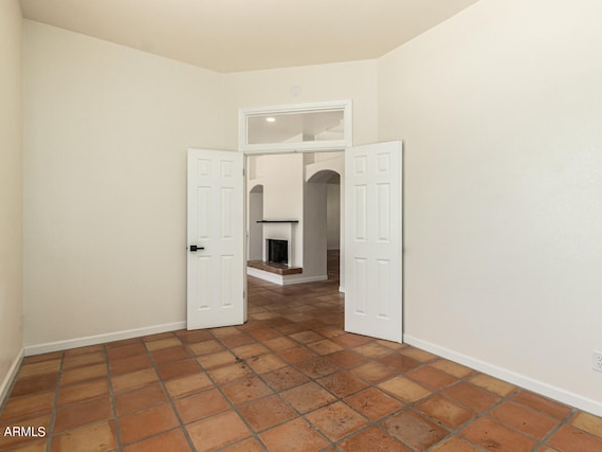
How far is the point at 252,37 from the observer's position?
3.32 meters

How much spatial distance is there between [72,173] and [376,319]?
10.9 ft

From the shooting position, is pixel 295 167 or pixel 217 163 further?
pixel 295 167

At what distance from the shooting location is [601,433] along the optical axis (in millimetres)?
1915

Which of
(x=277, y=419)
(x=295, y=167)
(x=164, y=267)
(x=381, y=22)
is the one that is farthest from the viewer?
(x=295, y=167)

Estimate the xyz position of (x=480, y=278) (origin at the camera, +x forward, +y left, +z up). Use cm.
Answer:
(273, -148, -43)

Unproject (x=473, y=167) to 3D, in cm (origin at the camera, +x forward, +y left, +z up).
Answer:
(277, -144, 48)

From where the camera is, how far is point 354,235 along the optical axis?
3.68 m

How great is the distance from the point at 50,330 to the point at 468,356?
378 centimetres

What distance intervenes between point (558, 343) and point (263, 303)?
366 centimetres

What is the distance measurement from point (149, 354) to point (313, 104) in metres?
3.09

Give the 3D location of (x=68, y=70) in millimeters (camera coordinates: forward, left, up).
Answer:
(3258, 2202, 1474)

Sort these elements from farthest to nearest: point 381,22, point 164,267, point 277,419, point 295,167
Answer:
point 295,167
point 164,267
point 381,22
point 277,419

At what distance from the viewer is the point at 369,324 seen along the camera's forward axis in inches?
141

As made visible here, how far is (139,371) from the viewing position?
282 centimetres

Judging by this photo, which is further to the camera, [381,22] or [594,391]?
[381,22]

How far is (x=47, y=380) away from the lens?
2662mm

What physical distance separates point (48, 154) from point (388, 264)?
11.2 ft

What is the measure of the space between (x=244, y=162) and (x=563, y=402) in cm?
364

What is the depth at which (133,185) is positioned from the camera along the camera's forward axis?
141 inches

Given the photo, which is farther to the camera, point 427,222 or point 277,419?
point 427,222

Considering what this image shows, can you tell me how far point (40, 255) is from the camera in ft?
10.4

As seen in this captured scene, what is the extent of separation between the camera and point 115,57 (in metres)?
3.48
